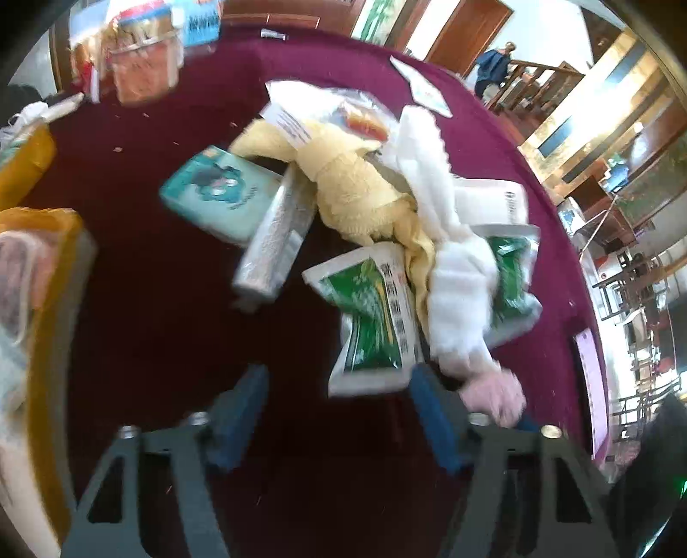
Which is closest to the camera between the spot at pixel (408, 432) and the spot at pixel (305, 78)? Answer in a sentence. That would be the spot at pixel (408, 432).
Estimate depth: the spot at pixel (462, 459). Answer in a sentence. The camera is 6.3 cm from the spot at pixel (462, 459).
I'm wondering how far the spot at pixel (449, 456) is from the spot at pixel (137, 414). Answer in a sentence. It comes to 14.5 cm.
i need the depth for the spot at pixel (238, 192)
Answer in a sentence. That's 14.5 cm.
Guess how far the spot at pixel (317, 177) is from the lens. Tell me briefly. 13.6 cm from the camera.
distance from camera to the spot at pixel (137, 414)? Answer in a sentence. It's roughly 9.8 cm from the lens.
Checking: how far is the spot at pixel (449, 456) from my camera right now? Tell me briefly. 7.0 cm from the camera.
